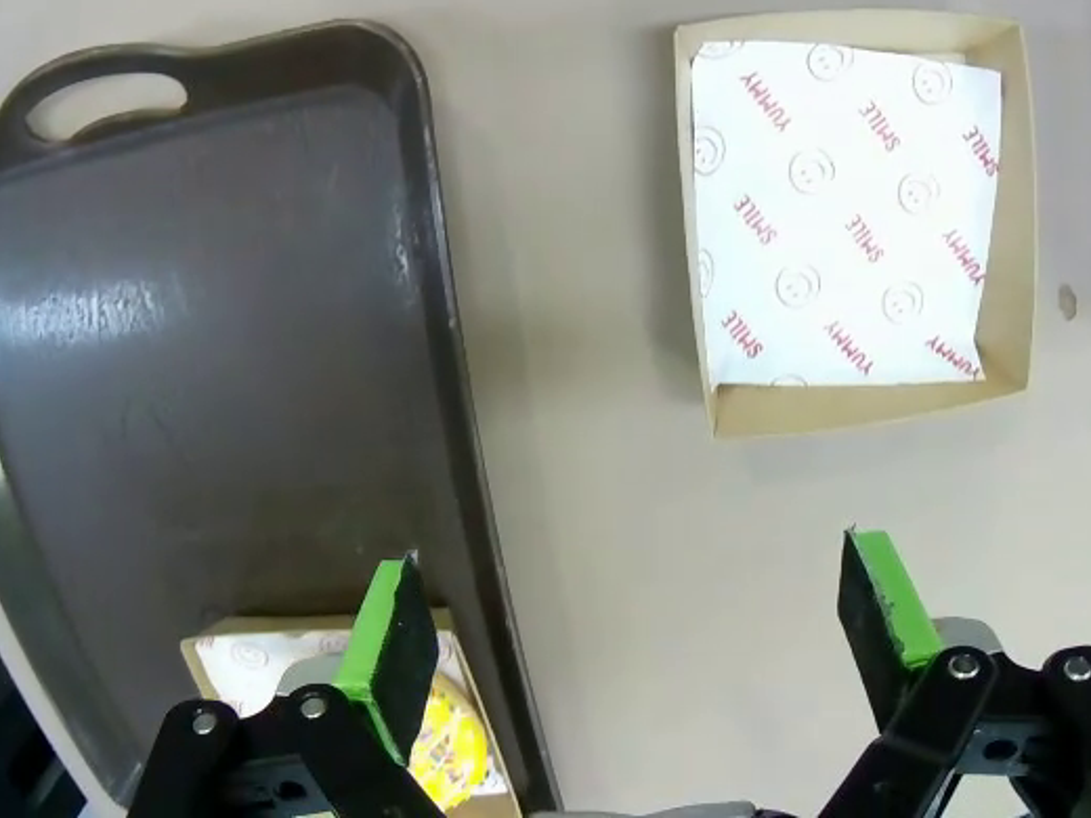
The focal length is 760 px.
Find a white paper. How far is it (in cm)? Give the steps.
Pixel: (848, 162)
Edge pixels: (846, 47), (846, 384)
Size in pixels = 384 - 47 = 337 px
Physical size ~ 13.3 cm
Distance from the camera = focal length * physical size / size in pixels = 760 * 13.3 / 337 = 30.0 cm
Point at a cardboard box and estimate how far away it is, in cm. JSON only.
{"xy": [741, 410], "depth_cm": 28.4}
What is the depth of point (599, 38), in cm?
26.3
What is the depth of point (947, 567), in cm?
32.7
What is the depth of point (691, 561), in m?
0.31
